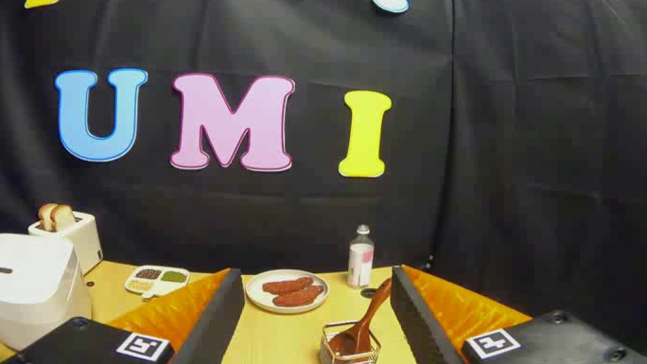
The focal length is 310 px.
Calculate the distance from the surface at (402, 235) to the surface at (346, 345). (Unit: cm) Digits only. 72.7
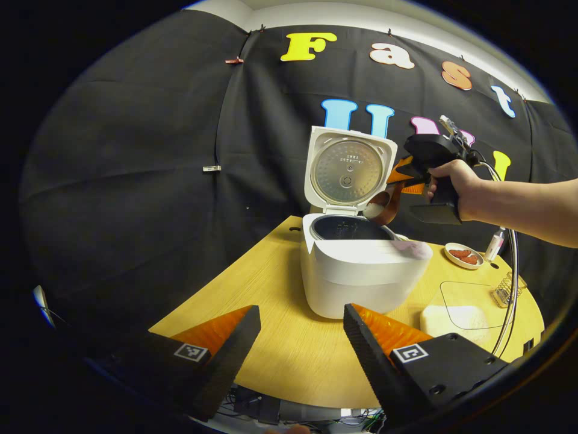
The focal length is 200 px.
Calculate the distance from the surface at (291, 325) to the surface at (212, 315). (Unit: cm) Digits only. 15.3
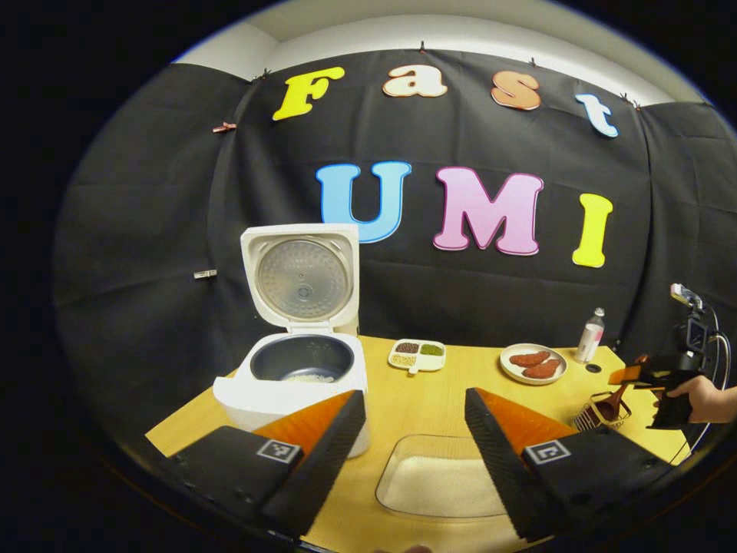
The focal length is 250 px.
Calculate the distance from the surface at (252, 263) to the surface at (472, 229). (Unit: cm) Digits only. 61.9
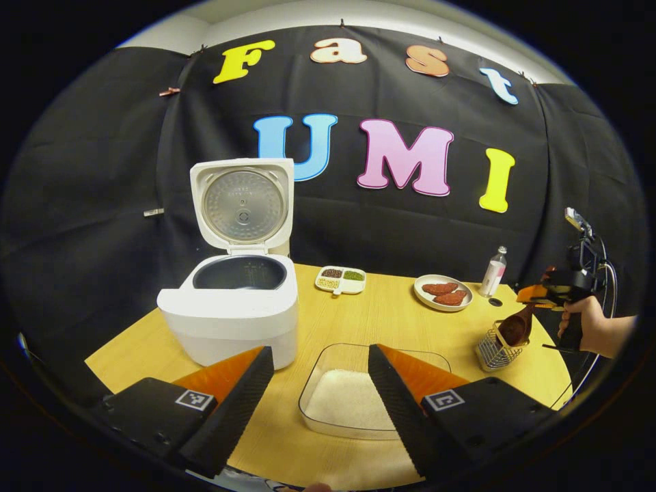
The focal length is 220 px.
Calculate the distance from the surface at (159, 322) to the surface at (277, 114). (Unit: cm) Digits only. 89.5
